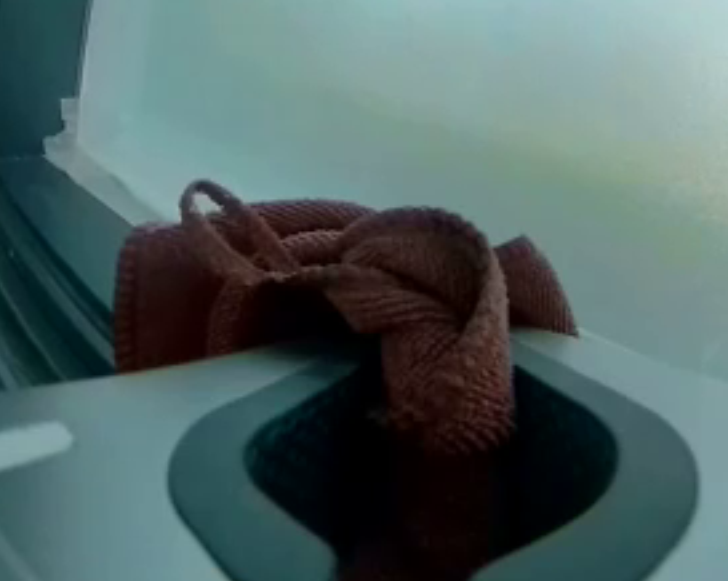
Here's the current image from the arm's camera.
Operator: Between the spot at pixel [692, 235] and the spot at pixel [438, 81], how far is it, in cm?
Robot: About 8.0 centimeters.
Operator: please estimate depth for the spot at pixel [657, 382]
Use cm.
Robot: About 7.3 centimeters.
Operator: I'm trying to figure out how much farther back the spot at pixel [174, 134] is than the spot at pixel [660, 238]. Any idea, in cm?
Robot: About 7.5 centimeters.
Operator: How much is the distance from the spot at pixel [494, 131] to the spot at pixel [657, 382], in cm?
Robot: About 7.1 centimeters.
